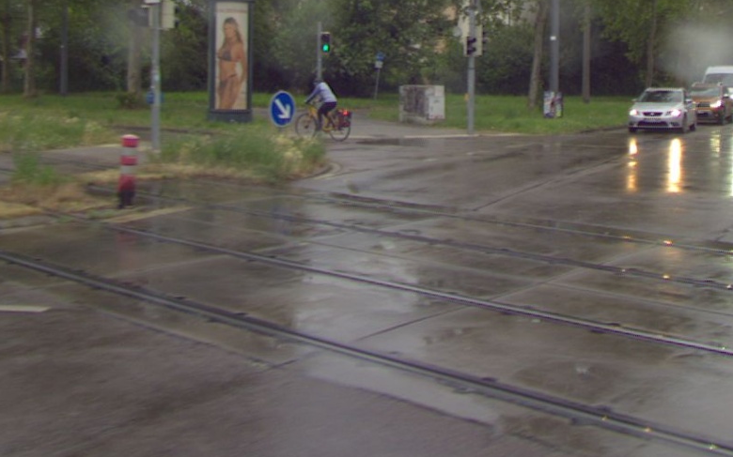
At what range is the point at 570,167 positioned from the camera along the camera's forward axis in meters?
14.8

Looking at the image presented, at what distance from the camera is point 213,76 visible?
3036 centimetres

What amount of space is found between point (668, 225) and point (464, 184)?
359 centimetres

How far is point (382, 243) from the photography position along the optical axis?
8.49m

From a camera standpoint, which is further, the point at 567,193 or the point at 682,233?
the point at 567,193

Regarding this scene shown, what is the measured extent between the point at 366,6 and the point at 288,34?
16.0 feet

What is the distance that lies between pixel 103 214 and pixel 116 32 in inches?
1946

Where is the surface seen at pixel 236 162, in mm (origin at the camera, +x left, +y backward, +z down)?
(1939, -14059, -963)

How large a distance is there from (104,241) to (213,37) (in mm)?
22709

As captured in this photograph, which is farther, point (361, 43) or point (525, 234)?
point (361, 43)

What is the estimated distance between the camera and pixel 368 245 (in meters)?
8.37

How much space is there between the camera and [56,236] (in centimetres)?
866

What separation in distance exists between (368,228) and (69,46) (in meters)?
59.1

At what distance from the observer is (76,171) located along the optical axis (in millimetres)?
13702

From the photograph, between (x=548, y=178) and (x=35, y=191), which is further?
(x=548, y=178)

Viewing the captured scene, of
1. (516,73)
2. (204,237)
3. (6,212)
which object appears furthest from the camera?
(516,73)

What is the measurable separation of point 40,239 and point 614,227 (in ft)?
17.9

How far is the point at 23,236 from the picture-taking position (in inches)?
344

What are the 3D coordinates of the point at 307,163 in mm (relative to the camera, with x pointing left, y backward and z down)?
(893, -14471, -984)

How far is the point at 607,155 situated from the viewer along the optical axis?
17.9 metres

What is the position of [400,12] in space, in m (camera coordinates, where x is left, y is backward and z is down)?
(-2.06, -53.46, -12.14)

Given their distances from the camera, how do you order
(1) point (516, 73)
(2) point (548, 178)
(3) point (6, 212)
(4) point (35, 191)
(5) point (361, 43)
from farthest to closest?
(1) point (516, 73)
(5) point (361, 43)
(2) point (548, 178)
(4) point (35, 191)
(3) point (6, 212)

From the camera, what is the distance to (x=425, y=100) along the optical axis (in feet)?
112
